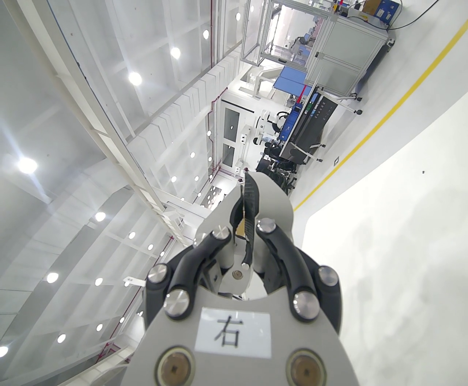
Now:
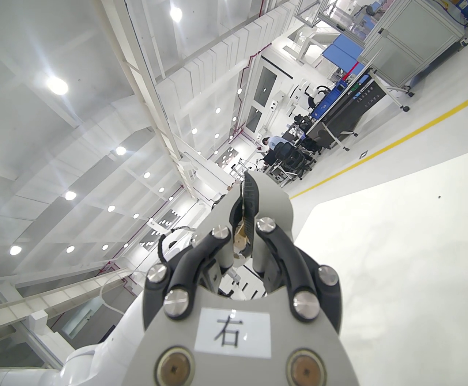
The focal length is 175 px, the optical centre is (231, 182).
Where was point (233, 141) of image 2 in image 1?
[214, 179]
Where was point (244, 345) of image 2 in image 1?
on the gripper
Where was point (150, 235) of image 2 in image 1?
hidden
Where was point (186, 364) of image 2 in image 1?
on the gripper
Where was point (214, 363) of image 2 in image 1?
on the gripper
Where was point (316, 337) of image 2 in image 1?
on the gripper
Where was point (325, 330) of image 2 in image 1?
on the gripper
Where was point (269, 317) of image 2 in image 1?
on the gripper
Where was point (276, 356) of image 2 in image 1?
on the gripper
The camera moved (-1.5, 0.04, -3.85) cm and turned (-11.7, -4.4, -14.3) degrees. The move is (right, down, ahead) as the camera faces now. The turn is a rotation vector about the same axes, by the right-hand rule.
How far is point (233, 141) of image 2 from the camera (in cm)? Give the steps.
Match in image 1: (214, 179)
Lens distortion: small
Corrected for the turn = (214, 179) rotated by (11.7, 4.4, 14.3) degrees = (233, 141)
Disparity in x = 233 - 233 = 0 px, too small to triangulate
Depth by eye ≈ 788.4 cm
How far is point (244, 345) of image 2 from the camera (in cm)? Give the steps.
Match in image 1: it moves with the camera, so can't triangulate
Depth by eye ≈ 5.5 cm
